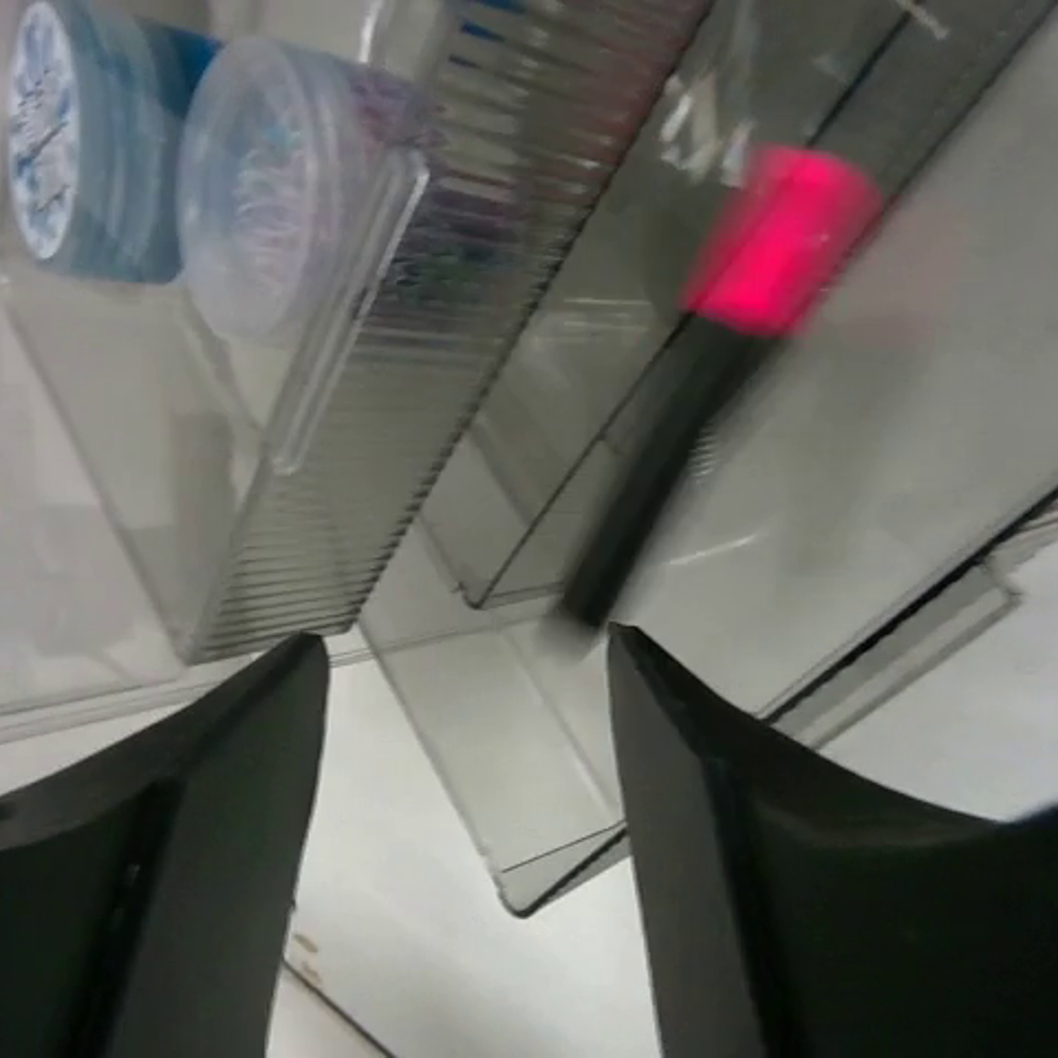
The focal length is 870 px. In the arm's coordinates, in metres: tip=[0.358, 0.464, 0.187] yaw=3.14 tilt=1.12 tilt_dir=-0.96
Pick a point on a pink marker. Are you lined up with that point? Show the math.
Pink marker: at (715, 386)
Where the gripper would land if it went straight down: (896, 583)
Gap right in the image ~ -0.001 m
Gap up in the image ~ 0.050 m
Image right, in the arm's axes = (cos(yaw), sin(yaw)) = (cos(3.14), sin(3.14)) = (-1.000, 0.002)
Image up, in the arm's axes = (-sin(yaw), cos(yaw)) = (-0.002, -1.000)
Move = gap right * image right + gap up * image up = -0.001 * (-1.000, 0.002) + 0.050 * (-0.002, -1.000) = (0.001, -0.050) m
Goal = tip + move = (0.358, 0.464) + (0.001, -0.050) = (0.359, 0.414) m
Distance to move = sqrt(0.001**2 + (-0.050)**2) = 0.050 m
Lined up (within 0.02 m)? 0.050 >= 0.02, so no
